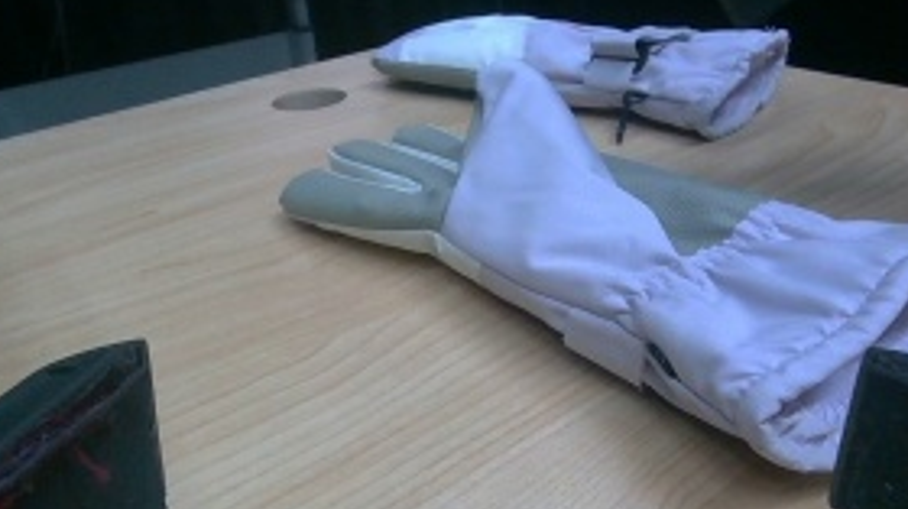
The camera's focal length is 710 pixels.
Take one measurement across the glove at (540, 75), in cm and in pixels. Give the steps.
Real size ~ 24.3 cm
Edge pixels: (373, 67), (772, 88)
Size in pixels = sqrt((772 - 373)**2 + (88 - 67)**2) = 400 px
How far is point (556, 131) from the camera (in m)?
0.237
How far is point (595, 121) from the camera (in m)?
0.391
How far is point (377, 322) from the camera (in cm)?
24.2
